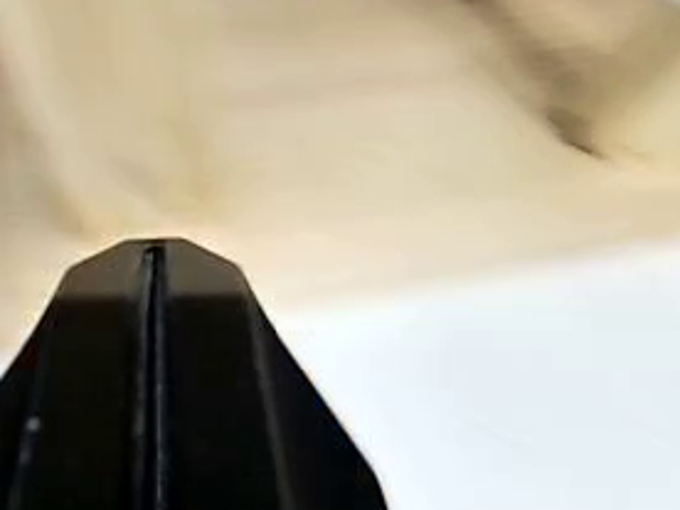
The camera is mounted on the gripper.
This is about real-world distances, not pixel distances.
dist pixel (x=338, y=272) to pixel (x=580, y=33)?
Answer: About 4.8 inches.
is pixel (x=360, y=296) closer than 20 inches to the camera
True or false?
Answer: True.
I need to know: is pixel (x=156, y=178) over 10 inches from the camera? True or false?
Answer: False.
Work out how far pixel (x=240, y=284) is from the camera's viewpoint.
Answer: About 3.2 inches.
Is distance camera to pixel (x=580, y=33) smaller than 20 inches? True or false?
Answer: True.
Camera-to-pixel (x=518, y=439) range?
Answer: About 7.2 inches.
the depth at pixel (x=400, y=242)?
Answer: About 7.8 inches.
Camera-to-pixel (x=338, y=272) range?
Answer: About 7.7 inches.
